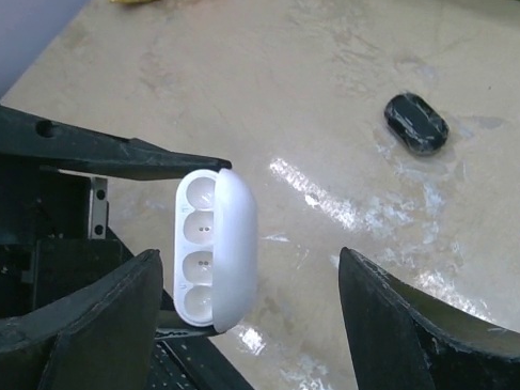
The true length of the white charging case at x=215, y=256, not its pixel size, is 6.7 cm.
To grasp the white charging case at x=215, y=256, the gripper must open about 3.6 cm.
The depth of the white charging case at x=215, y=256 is 17.6 cm.
